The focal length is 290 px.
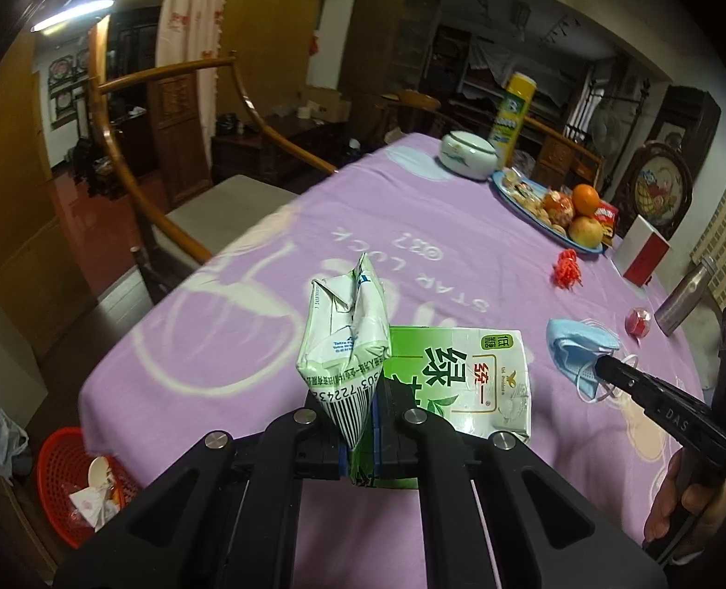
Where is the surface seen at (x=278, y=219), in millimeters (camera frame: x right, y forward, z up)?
(-97, 312, 86)

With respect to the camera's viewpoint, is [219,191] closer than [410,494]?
No

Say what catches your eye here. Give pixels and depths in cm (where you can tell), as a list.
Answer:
- crushed green carton [407,372]: 11.9 cm
- desk [361,233]: 33.5 cm
- red bin [60,479]

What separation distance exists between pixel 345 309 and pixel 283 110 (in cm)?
240.3

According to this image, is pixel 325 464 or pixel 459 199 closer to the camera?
pixel 325 464

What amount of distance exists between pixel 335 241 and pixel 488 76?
203.78 inches

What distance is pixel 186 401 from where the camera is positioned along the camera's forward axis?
0.160m

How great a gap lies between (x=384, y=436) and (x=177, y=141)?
95.8cm

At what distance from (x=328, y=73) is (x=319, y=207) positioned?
233.9 centimetres

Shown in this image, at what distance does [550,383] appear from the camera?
236 millimetres

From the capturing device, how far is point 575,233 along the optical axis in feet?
1.557

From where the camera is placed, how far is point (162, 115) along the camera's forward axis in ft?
1.805

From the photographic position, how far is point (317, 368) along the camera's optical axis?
0.231 feet

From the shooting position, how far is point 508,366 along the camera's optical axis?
0.115m

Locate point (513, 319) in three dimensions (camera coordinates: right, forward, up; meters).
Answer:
(0.169, 0.289, -0.029)

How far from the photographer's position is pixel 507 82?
3281 millimetres

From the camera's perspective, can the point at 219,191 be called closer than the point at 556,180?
Yes

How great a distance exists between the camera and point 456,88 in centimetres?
370.5
